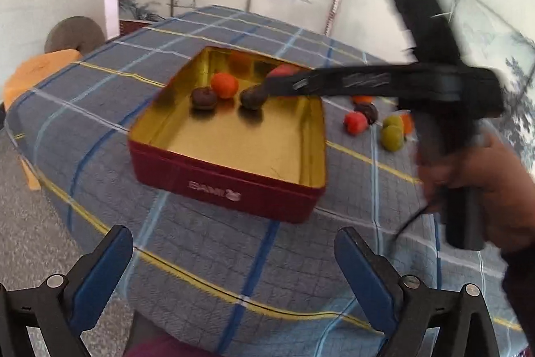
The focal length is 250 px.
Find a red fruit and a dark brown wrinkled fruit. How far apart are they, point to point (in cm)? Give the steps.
Red fruit: at (355, 122), depth: about 31.7 cm
Dark brown wrinkled fruit: at (202, 98), depth: about 30.9 cm
Difference across the image: about 20.8 cm
Depth difference = 31.7 - 30.9 = 0.8 cm
Total distance = sqrt(difference across the image^2 + depth difference^2) = sqrt(20.8^2 + 0.8^2) = 20.8 cm
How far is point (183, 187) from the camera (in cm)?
22.0
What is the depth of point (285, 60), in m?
0.486
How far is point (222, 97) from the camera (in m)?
0.337
